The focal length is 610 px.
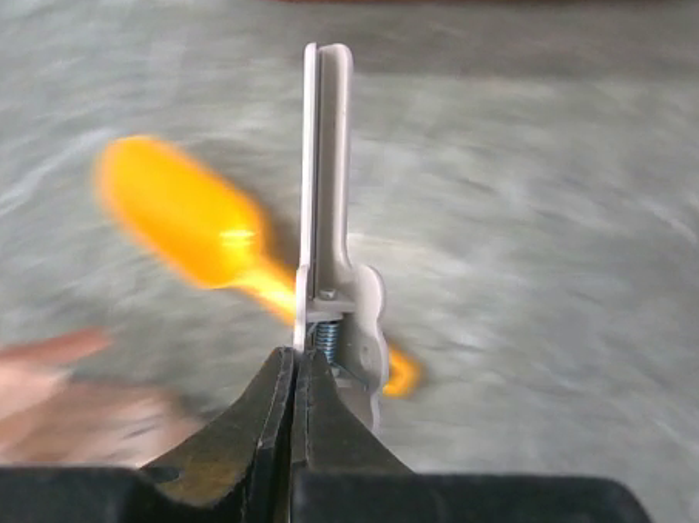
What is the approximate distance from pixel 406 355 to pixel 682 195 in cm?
16.6

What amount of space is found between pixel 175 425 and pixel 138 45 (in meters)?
0.276

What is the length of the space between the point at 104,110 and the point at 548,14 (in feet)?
1.020

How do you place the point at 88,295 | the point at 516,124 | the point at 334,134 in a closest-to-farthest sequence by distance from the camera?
1. the point at 334,134
2. the point at 516,124
3. the point at 88,295

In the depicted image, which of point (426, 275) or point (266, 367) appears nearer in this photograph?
point (266, 367)

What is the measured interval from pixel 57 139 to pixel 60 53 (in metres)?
0.071

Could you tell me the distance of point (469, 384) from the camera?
337 millimetres

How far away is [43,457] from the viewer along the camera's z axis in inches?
11.45

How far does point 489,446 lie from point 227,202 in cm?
20.2

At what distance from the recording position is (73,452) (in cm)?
30.4

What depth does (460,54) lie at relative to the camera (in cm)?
36.5

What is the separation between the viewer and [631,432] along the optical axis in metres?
0.309

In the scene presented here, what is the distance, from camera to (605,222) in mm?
327

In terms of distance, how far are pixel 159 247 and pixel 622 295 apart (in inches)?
10.39

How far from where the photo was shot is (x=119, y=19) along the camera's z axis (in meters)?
0.453

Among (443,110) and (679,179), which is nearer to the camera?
(679,179)

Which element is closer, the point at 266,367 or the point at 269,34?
the point at 266,367

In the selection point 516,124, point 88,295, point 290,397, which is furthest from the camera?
point 88,295

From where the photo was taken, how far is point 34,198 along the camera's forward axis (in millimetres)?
457

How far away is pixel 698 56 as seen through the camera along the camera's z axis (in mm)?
325

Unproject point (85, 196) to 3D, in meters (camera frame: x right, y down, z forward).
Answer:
(-0.196, -0.048, 0.441)

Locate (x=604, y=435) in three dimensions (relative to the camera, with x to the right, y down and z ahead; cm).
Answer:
(13.0, 9.0, 31.3)

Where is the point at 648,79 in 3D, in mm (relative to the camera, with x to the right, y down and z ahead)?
(158, -96, 331)
